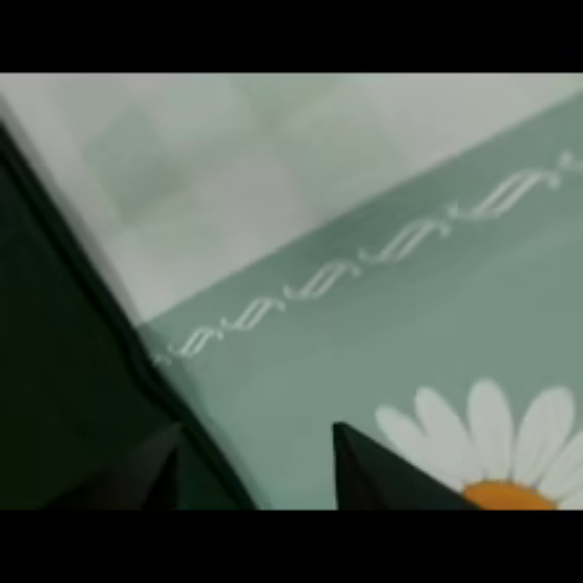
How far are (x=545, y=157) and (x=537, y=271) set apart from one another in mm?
38

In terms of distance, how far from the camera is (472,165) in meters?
0.203

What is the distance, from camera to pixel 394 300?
0.233m

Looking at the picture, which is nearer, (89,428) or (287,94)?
(287,94)

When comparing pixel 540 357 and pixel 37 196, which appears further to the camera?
pixel 37 196

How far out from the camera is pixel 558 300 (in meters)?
0.206

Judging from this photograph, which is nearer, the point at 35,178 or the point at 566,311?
the point at 566,311

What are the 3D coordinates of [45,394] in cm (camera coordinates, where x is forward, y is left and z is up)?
(35.4, 12.3, -4.2)

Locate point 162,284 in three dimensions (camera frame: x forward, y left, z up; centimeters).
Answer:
(28.0, 4.2, 1.8)

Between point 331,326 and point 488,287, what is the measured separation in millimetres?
64

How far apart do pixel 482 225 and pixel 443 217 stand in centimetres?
1.3

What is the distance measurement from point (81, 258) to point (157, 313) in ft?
0.166

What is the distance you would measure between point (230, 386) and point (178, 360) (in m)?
0.032

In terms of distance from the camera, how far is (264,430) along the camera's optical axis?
281 millimetres

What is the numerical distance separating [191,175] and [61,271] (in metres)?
0.100

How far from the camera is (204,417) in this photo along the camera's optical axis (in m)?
0.297

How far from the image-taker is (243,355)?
273 mm

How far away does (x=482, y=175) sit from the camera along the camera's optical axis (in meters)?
0.203

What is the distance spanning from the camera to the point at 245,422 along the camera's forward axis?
285 millimetres

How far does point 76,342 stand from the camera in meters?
0.325

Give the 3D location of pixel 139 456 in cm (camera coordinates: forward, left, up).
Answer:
(16.3, 3.1, -3.6)
